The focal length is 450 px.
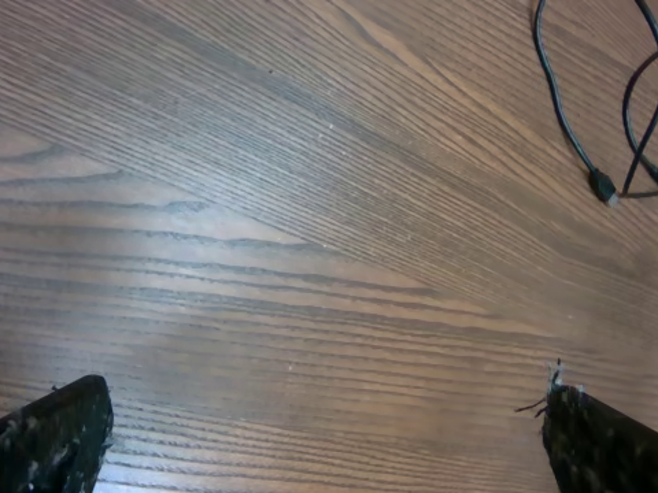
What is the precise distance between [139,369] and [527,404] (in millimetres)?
317

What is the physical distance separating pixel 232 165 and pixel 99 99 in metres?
0.079

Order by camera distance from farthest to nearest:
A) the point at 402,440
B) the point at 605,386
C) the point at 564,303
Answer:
the point at 605,386 > the point at 564,303 > the point at 402,440

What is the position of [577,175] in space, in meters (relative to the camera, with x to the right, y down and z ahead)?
(0.231, -0.065, 0.408)

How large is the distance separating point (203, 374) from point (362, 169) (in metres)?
0.170

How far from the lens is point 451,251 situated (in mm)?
346

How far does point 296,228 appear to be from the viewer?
11.47 inches

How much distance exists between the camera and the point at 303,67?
29.2 centimetres

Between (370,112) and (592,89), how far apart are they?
0.818ft

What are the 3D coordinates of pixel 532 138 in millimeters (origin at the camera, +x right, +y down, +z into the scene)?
(177, -93, 383)

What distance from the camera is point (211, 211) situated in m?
0.268

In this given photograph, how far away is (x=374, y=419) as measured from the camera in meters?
0.319

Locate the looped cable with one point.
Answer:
[562, 110]

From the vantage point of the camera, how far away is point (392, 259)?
0.323 m

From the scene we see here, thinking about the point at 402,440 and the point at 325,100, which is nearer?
the point at 325,100

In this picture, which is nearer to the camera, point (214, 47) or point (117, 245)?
point (117, 245)

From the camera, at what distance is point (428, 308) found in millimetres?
337

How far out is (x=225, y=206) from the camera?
0.891 ft
